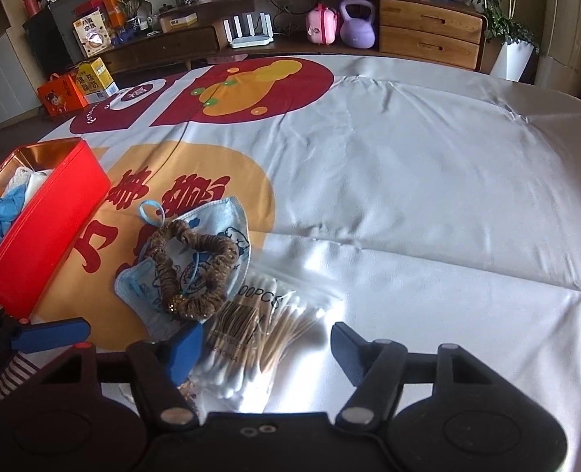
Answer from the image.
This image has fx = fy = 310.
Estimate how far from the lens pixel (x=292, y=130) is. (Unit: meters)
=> 0.300 m from the camera.
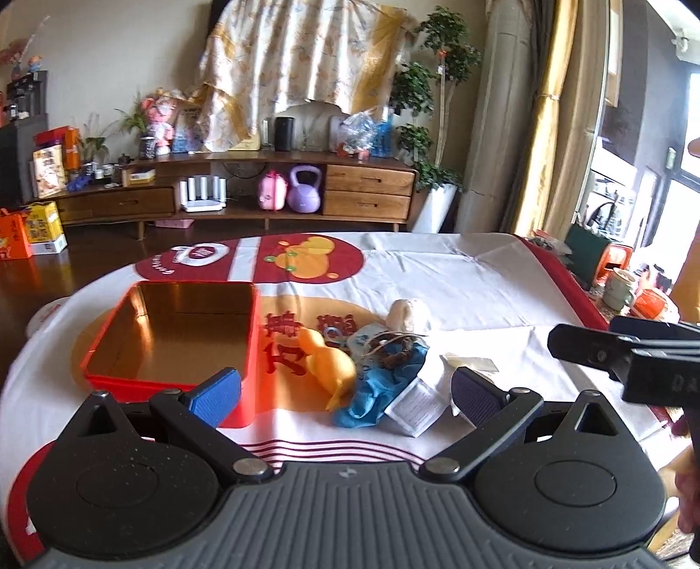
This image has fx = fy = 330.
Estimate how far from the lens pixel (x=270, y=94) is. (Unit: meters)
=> 1.561 m from the camera.
